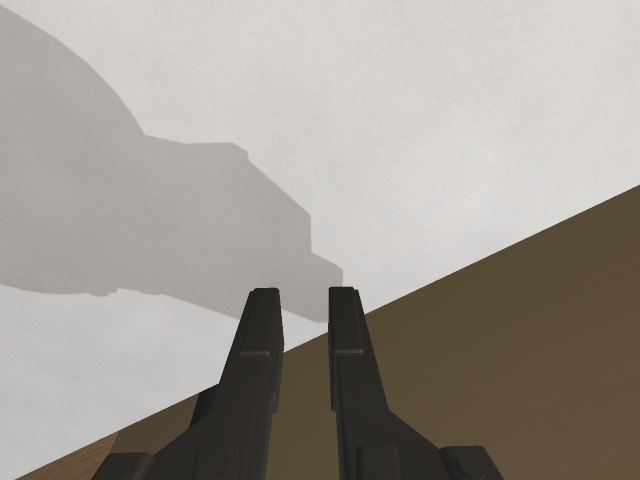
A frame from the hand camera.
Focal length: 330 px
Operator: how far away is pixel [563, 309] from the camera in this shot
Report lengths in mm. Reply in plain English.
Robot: The camera sees pixel [563, 309] at a depth of 421mm.
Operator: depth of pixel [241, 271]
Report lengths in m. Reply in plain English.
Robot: The depth of pixel [241, 271] is 0.097m.
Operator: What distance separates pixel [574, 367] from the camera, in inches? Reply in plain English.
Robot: The depth of pixel [574, 367] is 14.6in.
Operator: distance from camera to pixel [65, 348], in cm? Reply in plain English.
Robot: The distance from the camera to pixel [65, 348] is 11.2cm.
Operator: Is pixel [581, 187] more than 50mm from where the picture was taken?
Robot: yes
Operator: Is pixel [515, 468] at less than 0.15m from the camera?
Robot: no
